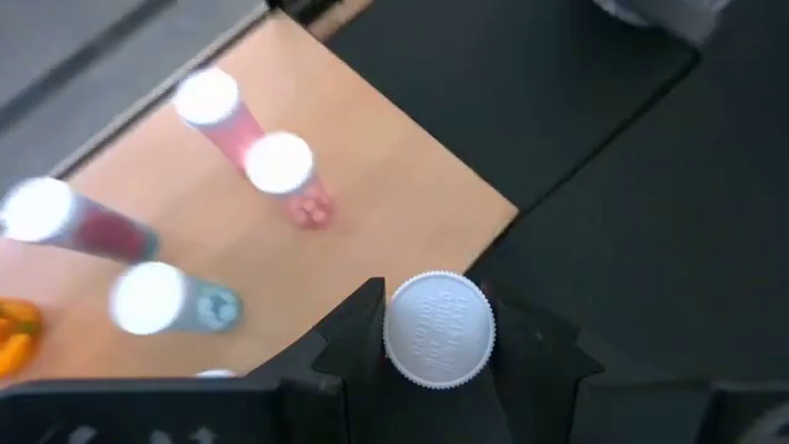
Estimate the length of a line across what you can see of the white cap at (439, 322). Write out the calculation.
Real size ≈ 2.6 cm
Edge pixels: (439, 271), (439, 389)
Apparent size = 389 − 271 = 118 px
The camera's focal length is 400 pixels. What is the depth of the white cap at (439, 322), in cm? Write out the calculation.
Depth = focal length × real size / apparent size = 400 × 2.6 / 118 = 8.8 cm
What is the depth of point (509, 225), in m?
0.216
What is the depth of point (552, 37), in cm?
29.7
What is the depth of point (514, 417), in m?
0.083
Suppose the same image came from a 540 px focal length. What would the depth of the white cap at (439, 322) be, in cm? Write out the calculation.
Depth = focal length × real size / apparent size = 540 × 2.6 / 118 = 11.9 cm
